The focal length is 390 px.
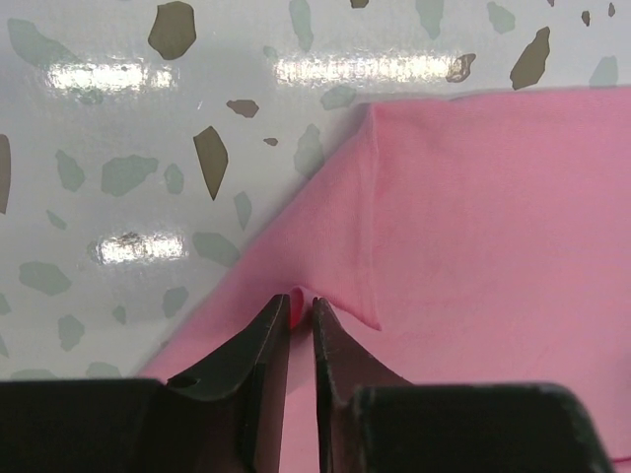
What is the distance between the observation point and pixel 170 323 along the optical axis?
0.541 feet

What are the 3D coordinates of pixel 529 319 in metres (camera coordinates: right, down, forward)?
(0.112, 0.043, 0.206)

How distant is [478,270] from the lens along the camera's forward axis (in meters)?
0.188

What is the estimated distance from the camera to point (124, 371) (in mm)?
169

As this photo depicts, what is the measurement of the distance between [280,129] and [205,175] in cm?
3.4

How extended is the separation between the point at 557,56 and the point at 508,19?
0.029m

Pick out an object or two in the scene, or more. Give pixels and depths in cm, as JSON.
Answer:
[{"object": "bare speckled table", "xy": [118, 177], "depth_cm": 14.1}]

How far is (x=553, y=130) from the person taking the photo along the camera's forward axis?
170mm

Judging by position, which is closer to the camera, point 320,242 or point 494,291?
point 320,242

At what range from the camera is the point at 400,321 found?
18.9cm

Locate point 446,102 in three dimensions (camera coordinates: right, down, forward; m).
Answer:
(0.050, -0.056, 0.155)

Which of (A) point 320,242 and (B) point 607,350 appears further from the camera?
(B) point 607,350

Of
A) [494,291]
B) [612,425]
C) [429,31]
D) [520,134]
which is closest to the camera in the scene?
[429,31]

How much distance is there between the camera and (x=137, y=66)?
0.130 m

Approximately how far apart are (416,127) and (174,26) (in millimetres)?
97

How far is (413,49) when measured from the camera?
0.146 m

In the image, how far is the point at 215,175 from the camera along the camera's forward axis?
5.81 inches

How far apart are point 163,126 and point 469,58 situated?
0.121m
